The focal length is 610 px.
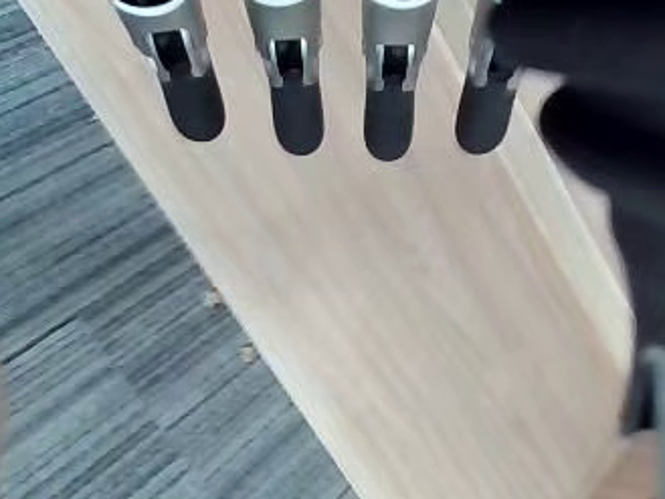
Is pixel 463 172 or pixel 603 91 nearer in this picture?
pixel 603 91

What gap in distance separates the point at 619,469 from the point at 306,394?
390 mm

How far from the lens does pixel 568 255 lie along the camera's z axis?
0.699 meters

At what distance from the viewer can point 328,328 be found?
0.587m

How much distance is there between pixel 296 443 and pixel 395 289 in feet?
0.612

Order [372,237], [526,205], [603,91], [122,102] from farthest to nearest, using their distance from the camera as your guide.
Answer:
1. [526,205]
2. [372,237]
3. [122,102]
4. [603,91]

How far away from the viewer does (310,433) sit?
0.637m

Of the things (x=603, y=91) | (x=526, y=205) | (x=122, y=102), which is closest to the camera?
(x=603, y=91)

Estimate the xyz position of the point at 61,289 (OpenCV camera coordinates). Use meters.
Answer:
(-0.235, 0.036, 0.555)

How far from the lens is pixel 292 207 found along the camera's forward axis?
0.583m

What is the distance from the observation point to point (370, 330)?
0.604 meters

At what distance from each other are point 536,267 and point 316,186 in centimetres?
28.3

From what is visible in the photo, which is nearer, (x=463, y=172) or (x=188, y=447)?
(x=188, y=447)

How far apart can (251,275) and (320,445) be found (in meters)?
0.206

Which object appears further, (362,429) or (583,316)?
(583,316)

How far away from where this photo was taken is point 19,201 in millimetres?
552

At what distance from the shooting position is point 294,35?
0.142 m

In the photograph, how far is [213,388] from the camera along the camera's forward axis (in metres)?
0.600

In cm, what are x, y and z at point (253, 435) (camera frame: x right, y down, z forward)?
(-7.6, 18.4, 61.2)

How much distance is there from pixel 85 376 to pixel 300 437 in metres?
0.215

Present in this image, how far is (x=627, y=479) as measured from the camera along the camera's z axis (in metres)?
0.677

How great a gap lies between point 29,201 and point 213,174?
0.522 feet

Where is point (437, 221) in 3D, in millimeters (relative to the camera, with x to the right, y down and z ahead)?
(113, -30, 648)
